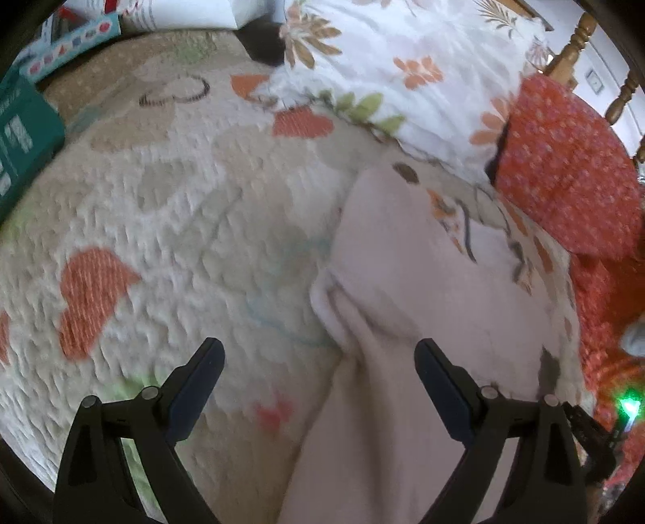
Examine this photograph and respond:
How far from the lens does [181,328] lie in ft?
0.488

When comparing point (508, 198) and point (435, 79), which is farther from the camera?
point (508, 198)

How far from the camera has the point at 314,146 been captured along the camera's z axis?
10.84 inches

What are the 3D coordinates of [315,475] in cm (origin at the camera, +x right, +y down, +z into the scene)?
(-0.3, 14.1, 12.8)

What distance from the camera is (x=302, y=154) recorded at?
26.3 centimetres

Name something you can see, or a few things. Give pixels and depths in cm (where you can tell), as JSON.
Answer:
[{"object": "small pale pink garment", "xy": [406, 289], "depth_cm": 20.9}, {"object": "green box", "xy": [23, 134]}, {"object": "orange flowered cover", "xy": [564, 169]}, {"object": "floral white pillow", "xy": [402, 68], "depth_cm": 25.3}, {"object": "quilted bedspread", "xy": [169, 226], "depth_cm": 17.4}]

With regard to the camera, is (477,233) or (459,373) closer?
(459,373)

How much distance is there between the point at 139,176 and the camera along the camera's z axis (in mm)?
180

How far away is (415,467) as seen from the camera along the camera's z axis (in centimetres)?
14.5

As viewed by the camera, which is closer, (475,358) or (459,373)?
(459,373)

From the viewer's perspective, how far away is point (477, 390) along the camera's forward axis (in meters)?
0.064

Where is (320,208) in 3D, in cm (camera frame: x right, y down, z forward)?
(0.1, -6.1, 24.1)

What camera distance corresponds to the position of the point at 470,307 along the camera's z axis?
22.7 centimetres

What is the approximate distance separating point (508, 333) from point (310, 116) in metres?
0.384

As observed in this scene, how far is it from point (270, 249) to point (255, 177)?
0.083 metres

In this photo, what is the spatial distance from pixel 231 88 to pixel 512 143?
0.540 metres

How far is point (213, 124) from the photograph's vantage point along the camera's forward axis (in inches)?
9.38

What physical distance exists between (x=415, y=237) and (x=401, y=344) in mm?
110
